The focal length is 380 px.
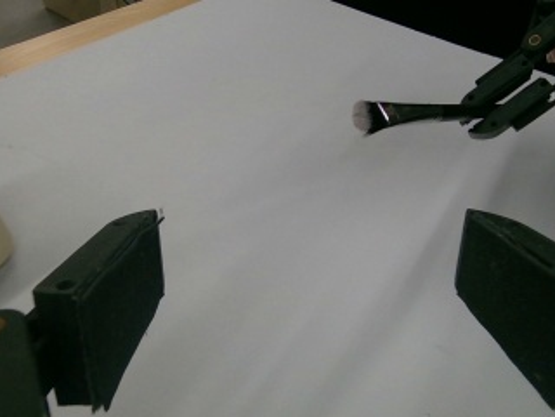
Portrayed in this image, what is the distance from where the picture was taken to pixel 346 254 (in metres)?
0.249

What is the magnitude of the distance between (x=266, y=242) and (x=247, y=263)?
0.021 m

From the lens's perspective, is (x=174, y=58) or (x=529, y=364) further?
(x=174, y=58)

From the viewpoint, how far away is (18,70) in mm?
395

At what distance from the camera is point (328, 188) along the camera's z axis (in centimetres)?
28.7

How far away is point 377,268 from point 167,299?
13.2cm

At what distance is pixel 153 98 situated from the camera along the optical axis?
0.346 metres

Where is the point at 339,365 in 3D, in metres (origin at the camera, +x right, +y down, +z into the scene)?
(0.033, 0.084, 0.202)

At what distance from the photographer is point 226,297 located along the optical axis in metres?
0.222

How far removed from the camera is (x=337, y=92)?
374 millimetres

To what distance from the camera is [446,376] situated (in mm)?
203

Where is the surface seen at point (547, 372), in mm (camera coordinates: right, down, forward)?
(50, 30, 70)

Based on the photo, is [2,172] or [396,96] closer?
[2,172]

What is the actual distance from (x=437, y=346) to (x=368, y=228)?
0.087m

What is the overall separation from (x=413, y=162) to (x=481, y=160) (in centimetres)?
6.1

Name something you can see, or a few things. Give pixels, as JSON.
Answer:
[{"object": "brush", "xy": [410, 110]}]

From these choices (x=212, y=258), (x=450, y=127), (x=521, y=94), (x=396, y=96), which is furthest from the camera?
(x=396, y=96)

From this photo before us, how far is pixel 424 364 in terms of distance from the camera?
206mm
